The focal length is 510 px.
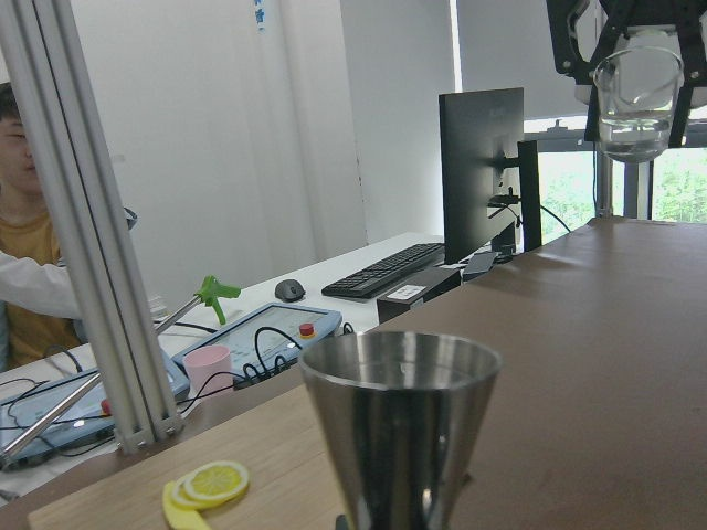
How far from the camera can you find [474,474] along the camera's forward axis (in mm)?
476

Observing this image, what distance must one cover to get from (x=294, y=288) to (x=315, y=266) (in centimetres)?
28.4

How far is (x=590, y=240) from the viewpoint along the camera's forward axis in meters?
1.162

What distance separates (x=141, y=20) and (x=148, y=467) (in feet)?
7.840

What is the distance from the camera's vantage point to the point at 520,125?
49.59 inches

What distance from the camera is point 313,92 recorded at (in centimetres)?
245.6

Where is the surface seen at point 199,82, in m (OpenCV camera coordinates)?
(-0.773, -0.929, 2.565)

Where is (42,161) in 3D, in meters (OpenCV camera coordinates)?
(-0.287, -0.098, 0.471)

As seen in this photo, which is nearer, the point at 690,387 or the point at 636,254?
the point at 690,387

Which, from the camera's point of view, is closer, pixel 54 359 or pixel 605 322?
pixel 605 322

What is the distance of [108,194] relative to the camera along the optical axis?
0.507 m

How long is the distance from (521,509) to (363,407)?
376 millimetres

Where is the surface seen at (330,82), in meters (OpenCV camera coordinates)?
(-0.108, -0.859, 2.373)

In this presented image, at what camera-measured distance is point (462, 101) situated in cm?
95.8

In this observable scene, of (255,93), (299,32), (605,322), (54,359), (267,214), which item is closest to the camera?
(605,322)

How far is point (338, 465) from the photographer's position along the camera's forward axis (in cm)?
12.9

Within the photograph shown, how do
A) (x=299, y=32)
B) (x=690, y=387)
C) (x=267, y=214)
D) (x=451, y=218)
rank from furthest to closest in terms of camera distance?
(x=267, y=214)
(x=299, y=32)
(x=451, y=218)
(x=690, y=387)

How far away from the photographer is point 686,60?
1.072ft

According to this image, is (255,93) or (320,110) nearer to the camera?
(320,110)

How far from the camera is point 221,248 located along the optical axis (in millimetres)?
2769

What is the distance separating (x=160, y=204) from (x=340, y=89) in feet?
3.389

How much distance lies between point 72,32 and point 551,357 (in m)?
0.646

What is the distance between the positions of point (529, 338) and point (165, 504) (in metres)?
0.510
